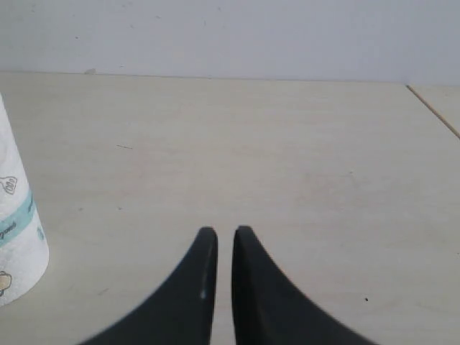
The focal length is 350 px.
In the photo, the white paper towel roll is found to the left of the gripper.
In the tool frame, the up-or-down offset from the tool line to the white paper towel roll is 10 cm down.
Measured from the camera, the white paper towel roll is 28 cm away.
